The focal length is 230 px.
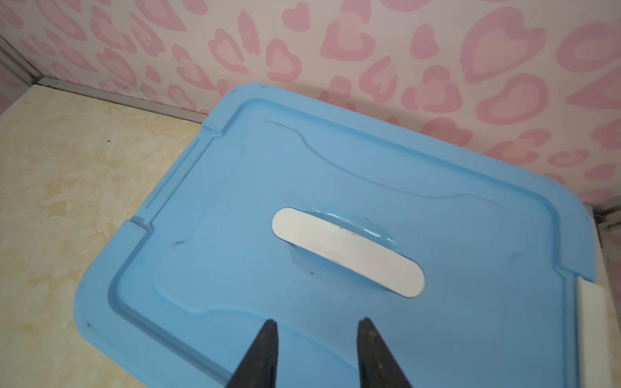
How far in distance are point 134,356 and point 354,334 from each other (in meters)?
0.136

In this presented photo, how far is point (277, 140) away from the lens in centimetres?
21.5

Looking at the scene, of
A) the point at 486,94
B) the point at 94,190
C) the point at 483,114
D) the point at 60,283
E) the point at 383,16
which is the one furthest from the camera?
the point at 94,190

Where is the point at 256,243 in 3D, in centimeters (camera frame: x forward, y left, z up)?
(17.4, 4.0, -3.5)

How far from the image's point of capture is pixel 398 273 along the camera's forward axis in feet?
0.524

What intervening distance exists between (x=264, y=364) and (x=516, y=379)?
15.9 cm

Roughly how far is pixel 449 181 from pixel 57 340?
0.505m

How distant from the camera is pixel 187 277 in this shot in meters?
0.165

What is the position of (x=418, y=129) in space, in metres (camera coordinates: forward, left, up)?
(0.370, -0.172, 0.095)

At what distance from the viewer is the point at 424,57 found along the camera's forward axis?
0.283 metres

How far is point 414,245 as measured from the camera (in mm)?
169

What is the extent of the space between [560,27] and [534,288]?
238 mm

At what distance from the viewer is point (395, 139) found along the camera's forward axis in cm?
20.7

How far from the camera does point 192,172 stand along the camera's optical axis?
0.206 metres

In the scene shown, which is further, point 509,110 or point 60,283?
point 60,283

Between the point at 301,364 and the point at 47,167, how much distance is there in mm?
574

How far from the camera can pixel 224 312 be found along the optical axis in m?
0.155

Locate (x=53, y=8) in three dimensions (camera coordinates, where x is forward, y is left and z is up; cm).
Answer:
(40.0, 42.2, 28.5)

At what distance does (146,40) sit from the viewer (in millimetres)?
394

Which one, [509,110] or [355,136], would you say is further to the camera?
[509,110]

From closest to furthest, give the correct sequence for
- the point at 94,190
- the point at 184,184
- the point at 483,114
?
the point at 184,184
the point at 483,114
the point at 94,190

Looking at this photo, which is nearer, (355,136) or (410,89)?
(355,136)

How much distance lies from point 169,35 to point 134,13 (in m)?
0.051
